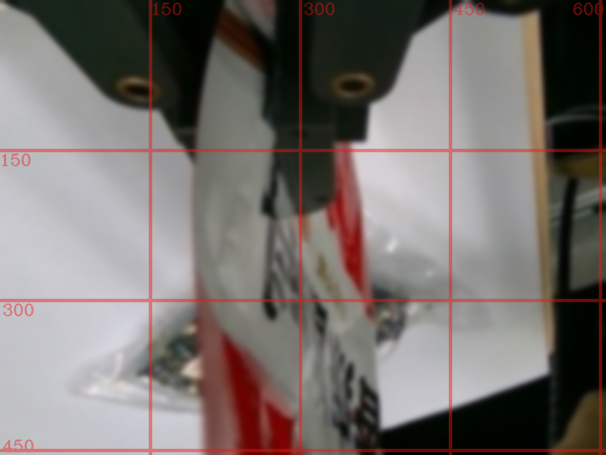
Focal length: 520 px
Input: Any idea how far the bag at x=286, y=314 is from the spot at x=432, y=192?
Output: Roughly 26.2 centimeters.
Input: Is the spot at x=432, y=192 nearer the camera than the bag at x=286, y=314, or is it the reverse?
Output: It's the bag at x=286, y=314.
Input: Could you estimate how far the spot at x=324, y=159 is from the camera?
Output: Depth: 8.7 centimeters.
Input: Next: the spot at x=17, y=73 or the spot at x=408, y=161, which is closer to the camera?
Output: I'd say the spot at x=17, y=73.
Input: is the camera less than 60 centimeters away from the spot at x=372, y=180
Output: Yes
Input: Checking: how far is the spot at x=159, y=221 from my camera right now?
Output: I'd say 30.7 centimeters.
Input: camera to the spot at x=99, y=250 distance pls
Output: Roughly 31.7 centimeters.
